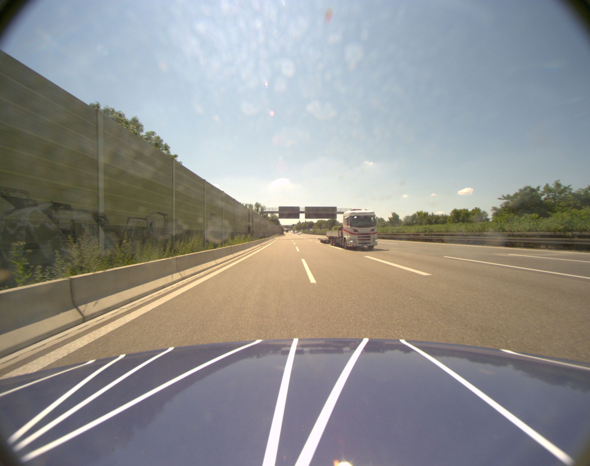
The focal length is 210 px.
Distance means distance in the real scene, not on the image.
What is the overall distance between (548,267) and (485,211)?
45.3 m

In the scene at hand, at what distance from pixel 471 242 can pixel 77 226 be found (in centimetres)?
2709

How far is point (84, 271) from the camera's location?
4920 millimetres

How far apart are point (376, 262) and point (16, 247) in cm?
1234

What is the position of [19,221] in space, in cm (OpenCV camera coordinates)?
(-620, -30, 464)

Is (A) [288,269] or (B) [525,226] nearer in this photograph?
(A) [288,269]

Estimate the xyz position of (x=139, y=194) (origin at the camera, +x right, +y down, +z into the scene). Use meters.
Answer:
(-6.23, -1.61, 8.25)

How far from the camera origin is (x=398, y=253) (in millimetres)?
14758

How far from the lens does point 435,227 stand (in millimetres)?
24260

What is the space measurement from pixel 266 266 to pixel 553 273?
439 inches

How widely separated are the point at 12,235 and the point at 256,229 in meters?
33.5

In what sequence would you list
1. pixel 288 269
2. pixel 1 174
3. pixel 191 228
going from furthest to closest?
pixel 191 228, pixel 288 269, pixel 1 174

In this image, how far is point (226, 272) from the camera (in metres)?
9.45

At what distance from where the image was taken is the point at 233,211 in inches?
860

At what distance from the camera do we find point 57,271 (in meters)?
4.64

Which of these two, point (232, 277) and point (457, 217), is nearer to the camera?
point (232, 277)

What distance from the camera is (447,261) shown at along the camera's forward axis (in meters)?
10.4

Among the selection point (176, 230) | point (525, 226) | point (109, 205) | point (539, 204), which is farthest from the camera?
point (539, 204)

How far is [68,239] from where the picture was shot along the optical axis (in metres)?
5.15

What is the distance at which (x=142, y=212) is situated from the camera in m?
8.40

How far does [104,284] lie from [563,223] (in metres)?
22.4

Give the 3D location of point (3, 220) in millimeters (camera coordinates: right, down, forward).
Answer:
(-6141, -308, 4345)

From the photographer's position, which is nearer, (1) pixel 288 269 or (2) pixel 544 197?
(1) pixel 288 269
